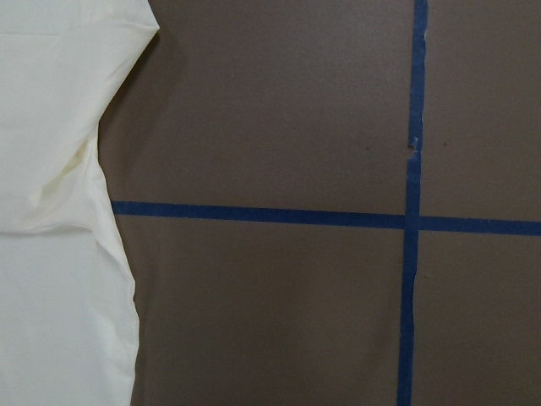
What is the depth value of the point at (481, 81)? Answer: approx. 28.2cm
how far away is the point at (122, 74) from the camera in this shot Answer: approx. 28.8cm
What depth would a depth sensor at the camera report for the point at (191, 316)? Answer: approx. 28.5cm
Tell me the distance between the camera and the point at (331, 107). Answer: approx. 28.6cm
How far apart are the point at (89, 299) and the point at (122, 74) in real space, point to point? Answer: approx. 16.7cm
Under 60cm from the camera, the point at (89, 299)? Reply YES or NO. Answer: YES
What's the distance to the point at (139, 93) from the camera position? Answer: approx. 29.5cm
Measure the point at (325, 268) to the point at (331, 107), straight line. Answer: approx. 11.7cm
